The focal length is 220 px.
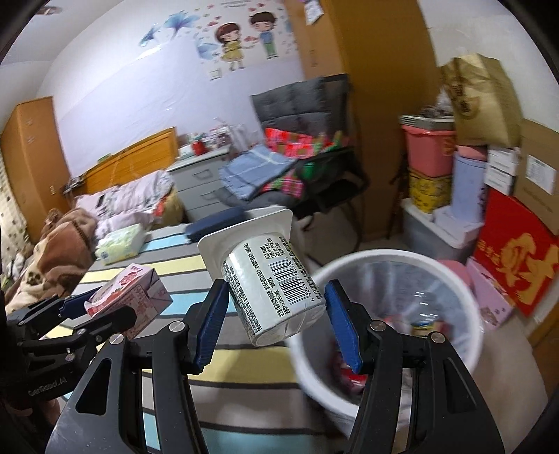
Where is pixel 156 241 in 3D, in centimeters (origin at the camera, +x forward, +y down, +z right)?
(49.1, 2.7, -30.0)

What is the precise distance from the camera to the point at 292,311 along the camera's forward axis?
0.093 m

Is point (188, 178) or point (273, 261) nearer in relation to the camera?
point (273, 261)

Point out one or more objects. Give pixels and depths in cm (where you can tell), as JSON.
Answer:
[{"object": "red box", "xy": [517, 265]}, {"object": "white trash bin", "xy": [465, 290]}, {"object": "white yogurt cup", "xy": [269, 279], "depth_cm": 10.3}]

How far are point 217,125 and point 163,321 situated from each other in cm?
147.4

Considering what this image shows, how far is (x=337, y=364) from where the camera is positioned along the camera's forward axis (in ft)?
0.739

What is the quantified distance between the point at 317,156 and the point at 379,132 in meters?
0.402

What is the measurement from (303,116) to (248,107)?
0.848m

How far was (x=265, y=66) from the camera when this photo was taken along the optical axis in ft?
4.016

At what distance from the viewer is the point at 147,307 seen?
5.44 inches

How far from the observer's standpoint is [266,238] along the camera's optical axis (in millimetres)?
120

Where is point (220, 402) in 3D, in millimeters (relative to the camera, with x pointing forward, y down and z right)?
(161, 173, -54)

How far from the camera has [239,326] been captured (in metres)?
0.244

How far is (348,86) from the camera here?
2.036 ft

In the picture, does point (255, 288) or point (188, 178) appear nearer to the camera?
point (255, 288)

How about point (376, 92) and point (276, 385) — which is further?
point (376, 92)

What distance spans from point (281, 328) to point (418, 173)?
37.56 inches

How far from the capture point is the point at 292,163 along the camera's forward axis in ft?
2.364
